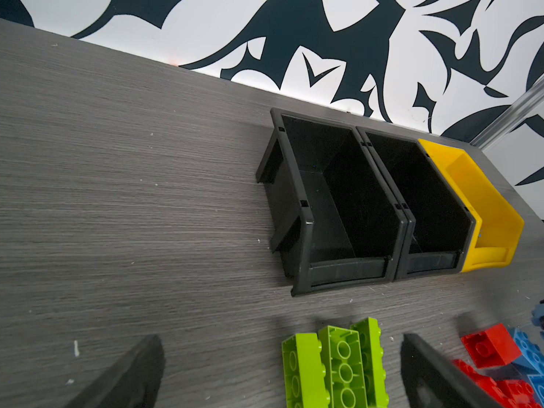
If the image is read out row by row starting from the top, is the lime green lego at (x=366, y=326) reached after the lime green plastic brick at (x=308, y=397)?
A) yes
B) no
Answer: B
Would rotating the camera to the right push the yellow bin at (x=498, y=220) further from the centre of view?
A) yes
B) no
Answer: B
